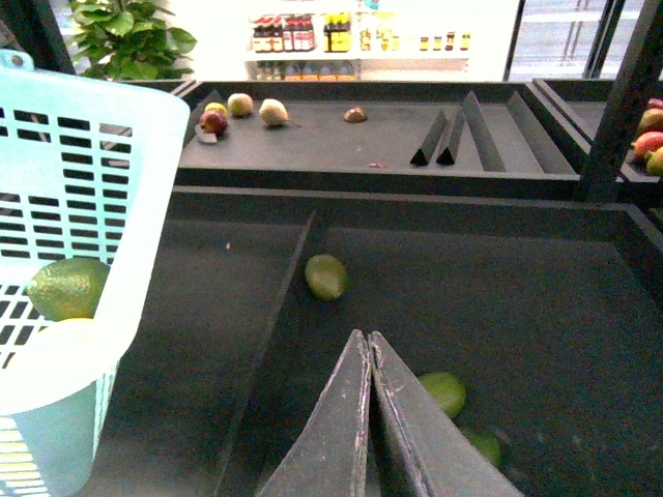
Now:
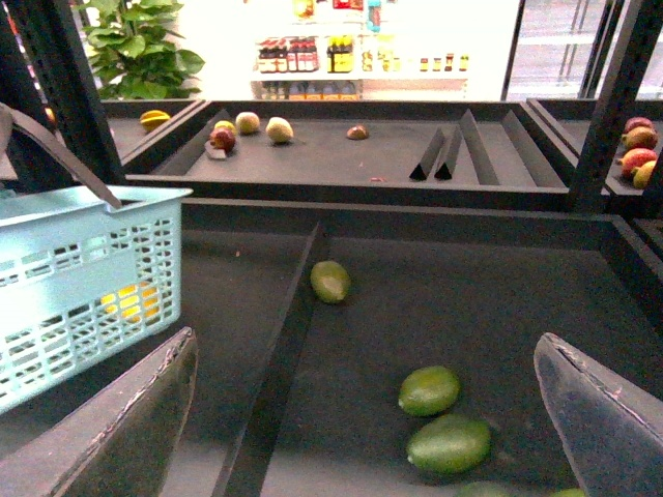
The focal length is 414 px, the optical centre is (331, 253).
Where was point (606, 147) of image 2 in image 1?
[623, 131]
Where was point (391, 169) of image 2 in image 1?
[390, 154]
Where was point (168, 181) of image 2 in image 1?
hidden
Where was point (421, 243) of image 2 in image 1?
[422, 234]
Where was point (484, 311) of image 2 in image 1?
[490, 309]
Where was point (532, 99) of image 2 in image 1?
[539, 80]
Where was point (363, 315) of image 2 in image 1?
[360, 313]
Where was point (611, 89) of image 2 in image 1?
[633, 67]
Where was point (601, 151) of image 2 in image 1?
[618, 136]
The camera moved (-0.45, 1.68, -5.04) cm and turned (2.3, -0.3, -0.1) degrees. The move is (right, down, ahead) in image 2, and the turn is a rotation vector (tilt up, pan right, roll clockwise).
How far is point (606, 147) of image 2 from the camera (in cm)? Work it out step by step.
Same point in image 1: (623, 131)
Lens distortion: small
With the camera's turn undone = (623, 131) rotated by (-2.3, 0.3, 0.1) degrees = (623, 149)
Disparity in x = 623 - 606 = 17 px
Pixels from centre = 623 - 331 = 292 px
Depth = (focal length × move right - pixels from centre × move ahead) / disparity = (414 × (-0.45) - 292 × (-5.04)) / 17 = (-186.3 - (-1471.68)) / 17 = 1285.38 / 17 = 75.6 cm
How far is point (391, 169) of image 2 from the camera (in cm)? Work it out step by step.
Same point in image 1: (390, 154)
Lens distortion: small
With the camera's turn undone = (390, 154) rotated by (-2.3, 0.3, 0.1) degrees = (392, 171)
Disparity in y = 171 - 169 = 2 px, too small to triangulate
Depth by eye ≈ 118.7 cm
